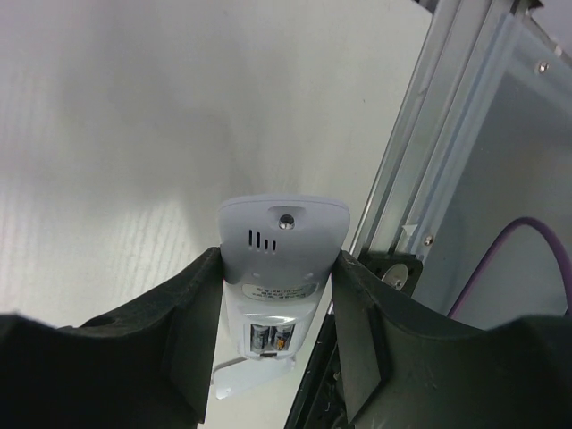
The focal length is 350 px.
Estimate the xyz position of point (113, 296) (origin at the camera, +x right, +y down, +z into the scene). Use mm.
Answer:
(-85, 41, 174)

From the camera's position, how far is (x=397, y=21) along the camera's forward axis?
199 millimetres

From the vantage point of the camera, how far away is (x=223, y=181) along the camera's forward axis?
182 millimetres

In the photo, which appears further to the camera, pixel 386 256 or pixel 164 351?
pixel 386 256

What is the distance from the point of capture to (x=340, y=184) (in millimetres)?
222

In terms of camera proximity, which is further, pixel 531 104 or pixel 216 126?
pixel 531 104

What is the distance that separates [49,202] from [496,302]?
432mm

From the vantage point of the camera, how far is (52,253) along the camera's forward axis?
15.3cm

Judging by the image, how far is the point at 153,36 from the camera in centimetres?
14.3

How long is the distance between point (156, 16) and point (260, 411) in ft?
0.855

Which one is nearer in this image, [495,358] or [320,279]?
[495,358]

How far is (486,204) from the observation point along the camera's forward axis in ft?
1.027

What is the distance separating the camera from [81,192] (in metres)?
0.150

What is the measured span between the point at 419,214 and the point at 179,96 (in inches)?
7.79

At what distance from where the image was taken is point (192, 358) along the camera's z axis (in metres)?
0.093

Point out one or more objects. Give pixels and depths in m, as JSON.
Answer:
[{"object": "loose white cover", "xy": [241, 377], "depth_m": 0.239}, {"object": "white remote control", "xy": [281, 237], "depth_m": 0.125}, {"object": "metal rail", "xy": [447, 161], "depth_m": 0.263}]

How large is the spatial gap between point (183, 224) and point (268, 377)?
14.0cm

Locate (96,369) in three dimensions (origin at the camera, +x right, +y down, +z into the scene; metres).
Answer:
(-0.027, 0.023, 0.050)
